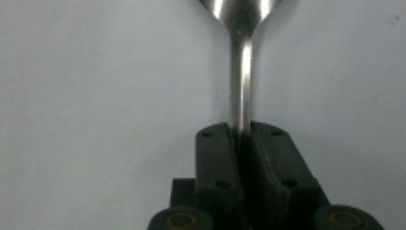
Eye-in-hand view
Euclidean distance the spot at pixel (95, 10) to the spot at pixel (345, 110) (cm): 7.2
Euclidean the spot at pixel (225, 154)–the spot at pixel (114, 112) (cm): 4.1
far object the spot at pixel (114, 112) vs the spot at pixel (225, 154): spot at pixel (114, 112)
